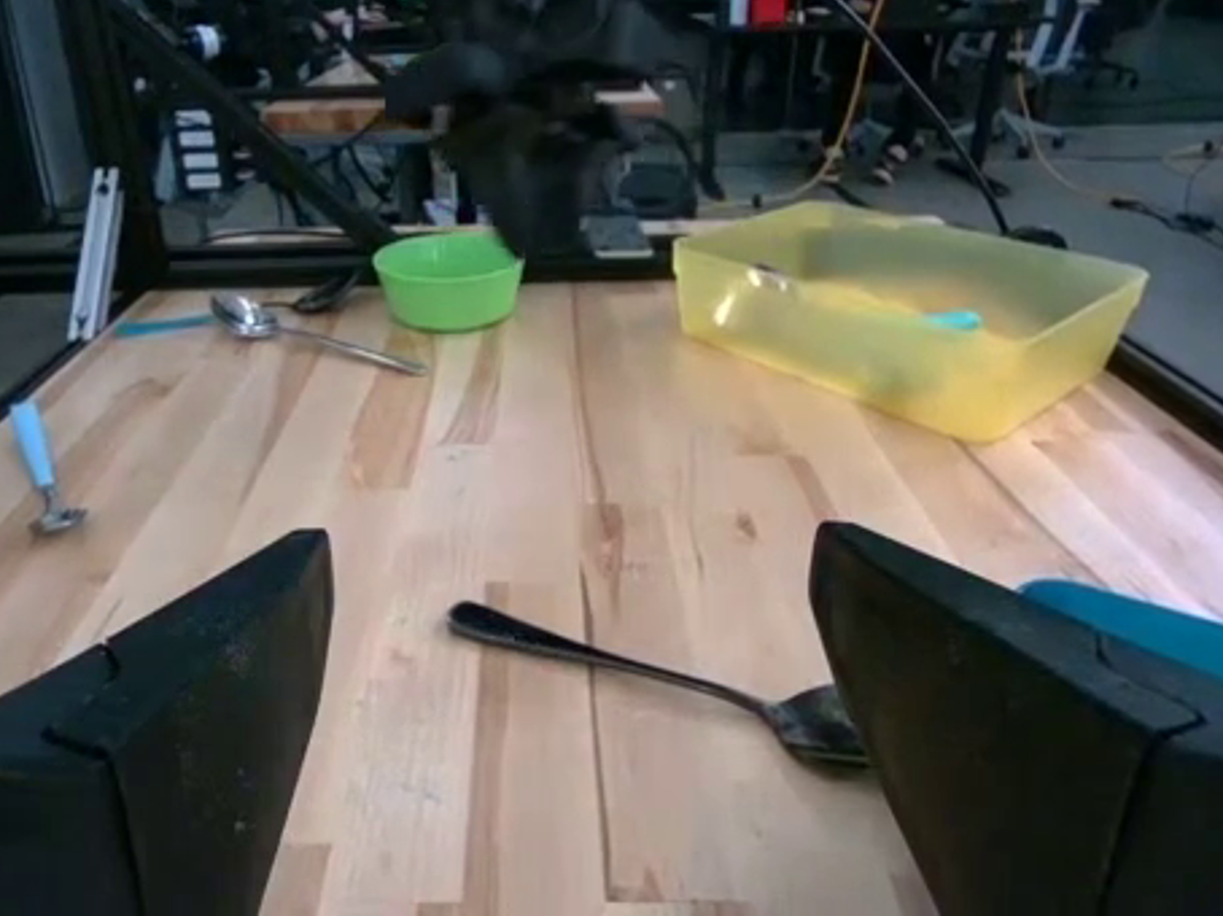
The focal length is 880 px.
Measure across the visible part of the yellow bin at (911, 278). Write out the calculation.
True size ≈ 27.0 cm
Edges: (678, 275), (1102, 363)
Size in the image = √((1102 − 678)² + (363 − 275)²) = 433 px
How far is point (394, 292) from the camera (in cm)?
66.4
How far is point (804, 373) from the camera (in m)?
0.57
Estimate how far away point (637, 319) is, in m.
0.68
